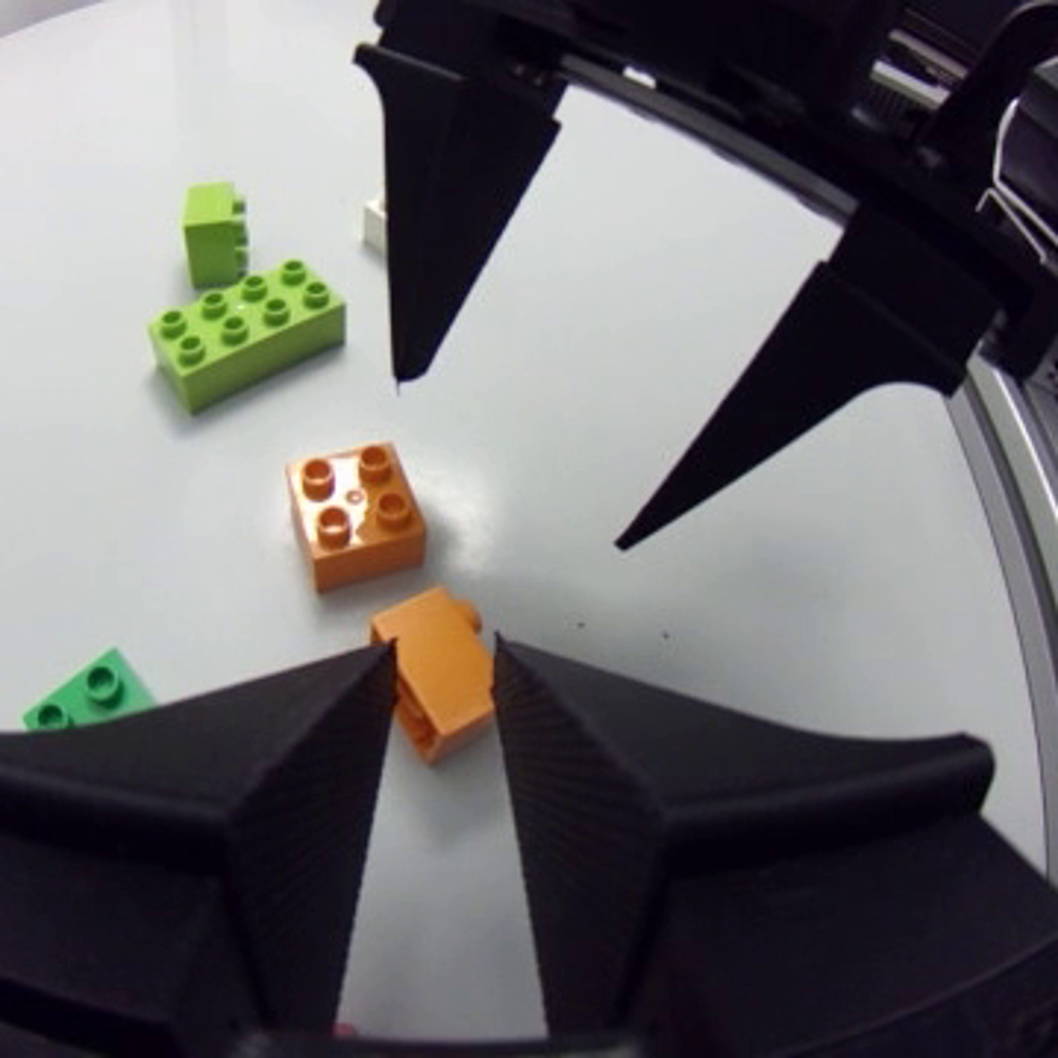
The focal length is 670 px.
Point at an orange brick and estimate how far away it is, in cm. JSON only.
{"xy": [357, 504], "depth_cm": 17.7}
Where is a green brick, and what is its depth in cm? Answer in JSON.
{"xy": [251, 327], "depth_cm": 21.2}
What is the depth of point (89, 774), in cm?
4.6
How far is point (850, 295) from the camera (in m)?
0.088
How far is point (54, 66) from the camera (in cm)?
41.2
